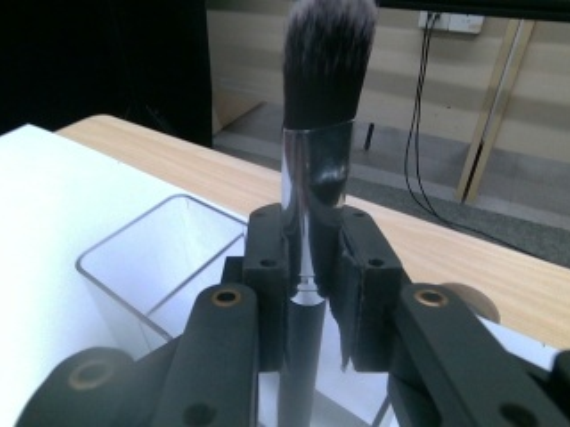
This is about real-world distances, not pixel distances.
Between the point at (547, 193) and the point at (526, 201), what's the distance? Approx. 0.4 feet
I want to know how far the point at (517, 80) is from the camera. Approx. 3.7 feet
Depth comparison between the point at (237, 175) and the point at (547, 193): which is farther? The point at (547, 193)
Quick one: how much further out is the point at (526, 201) than the point at (225, 184)? Approx. 3.4 feet
So how far away from us is the point at (118, 96) in this picture? Approx. 4.4 feet
